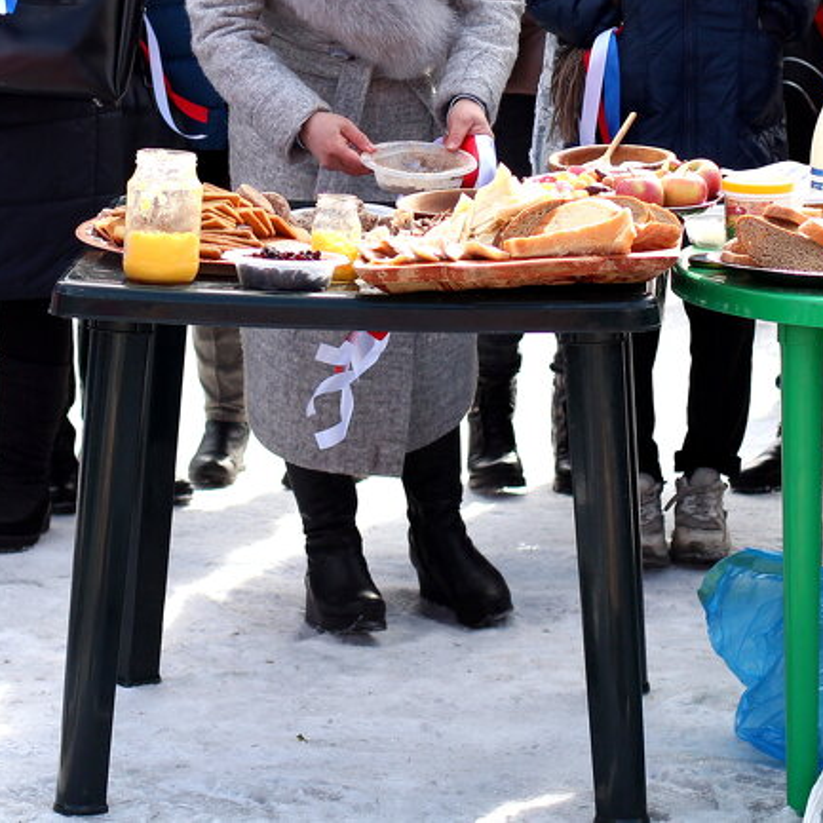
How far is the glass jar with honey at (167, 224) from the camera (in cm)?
358.0
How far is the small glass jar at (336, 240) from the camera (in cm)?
384.2
